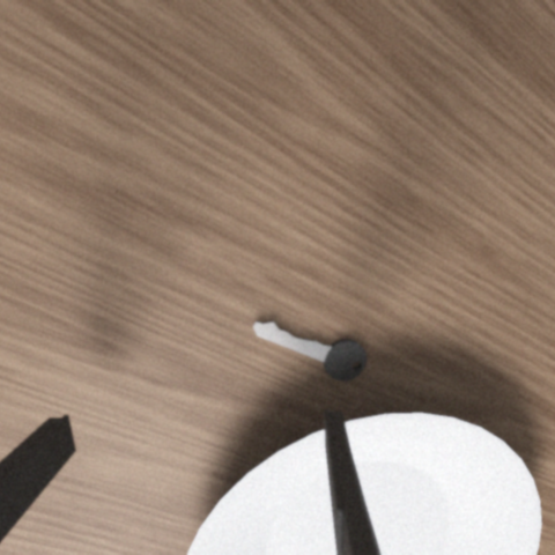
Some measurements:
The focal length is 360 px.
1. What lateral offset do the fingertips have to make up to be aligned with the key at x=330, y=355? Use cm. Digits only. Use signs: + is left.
-4.6
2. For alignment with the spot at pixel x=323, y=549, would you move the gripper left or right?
right
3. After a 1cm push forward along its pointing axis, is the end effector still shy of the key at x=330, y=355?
yes
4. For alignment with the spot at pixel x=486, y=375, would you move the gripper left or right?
right
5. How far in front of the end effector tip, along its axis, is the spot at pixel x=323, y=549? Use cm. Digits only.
3.1
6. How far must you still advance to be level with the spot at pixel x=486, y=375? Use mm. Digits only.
47
